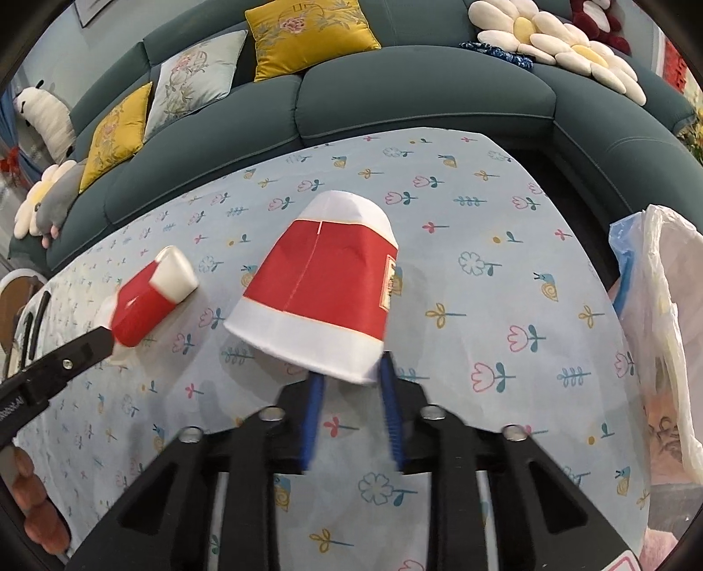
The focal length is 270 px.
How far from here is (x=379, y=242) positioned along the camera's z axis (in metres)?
0.128

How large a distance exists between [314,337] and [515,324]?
0.107 metres

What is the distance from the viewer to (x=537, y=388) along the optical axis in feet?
0.366

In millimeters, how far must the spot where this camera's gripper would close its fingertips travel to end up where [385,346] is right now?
22

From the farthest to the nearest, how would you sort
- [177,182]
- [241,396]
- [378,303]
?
[177,182] > [241,396] > [378,303]

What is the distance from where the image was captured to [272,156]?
0.574 m

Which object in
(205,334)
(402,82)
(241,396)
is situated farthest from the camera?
(402,82)

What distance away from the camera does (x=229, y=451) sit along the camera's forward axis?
2.45 inches

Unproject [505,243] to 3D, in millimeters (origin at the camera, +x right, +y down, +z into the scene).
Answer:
(100, -34, 157)

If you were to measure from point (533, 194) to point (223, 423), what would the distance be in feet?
0.896

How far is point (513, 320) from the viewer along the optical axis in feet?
0.433

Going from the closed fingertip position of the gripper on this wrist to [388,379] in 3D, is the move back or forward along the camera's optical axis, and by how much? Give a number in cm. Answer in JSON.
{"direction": "back", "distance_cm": 3.4}

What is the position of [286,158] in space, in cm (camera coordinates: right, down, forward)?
(-7.0, -14.3, 25.4)

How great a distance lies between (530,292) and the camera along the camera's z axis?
5.41 inches

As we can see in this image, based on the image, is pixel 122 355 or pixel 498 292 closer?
pixel 498 292

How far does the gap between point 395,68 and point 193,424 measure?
0.764 metres

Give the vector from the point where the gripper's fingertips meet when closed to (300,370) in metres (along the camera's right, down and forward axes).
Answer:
(-0.030, 0.005, 0.014)

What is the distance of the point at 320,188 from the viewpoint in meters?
0.217

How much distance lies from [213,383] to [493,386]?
0.523 feet

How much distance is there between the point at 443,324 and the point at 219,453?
0.120 meters

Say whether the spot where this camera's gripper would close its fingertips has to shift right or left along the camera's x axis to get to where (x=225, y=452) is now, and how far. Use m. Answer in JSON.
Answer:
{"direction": "left", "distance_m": 0.037}

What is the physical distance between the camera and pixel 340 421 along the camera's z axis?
0.125 m

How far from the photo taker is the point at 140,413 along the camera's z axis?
0.143m

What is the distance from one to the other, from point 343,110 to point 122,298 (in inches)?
22.06

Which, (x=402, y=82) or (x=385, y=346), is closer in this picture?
(x=385, y=346)

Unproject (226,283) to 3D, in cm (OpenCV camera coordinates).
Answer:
(-9.2, -0.8, 18.4)

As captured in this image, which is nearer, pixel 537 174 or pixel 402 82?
pixel 402 82
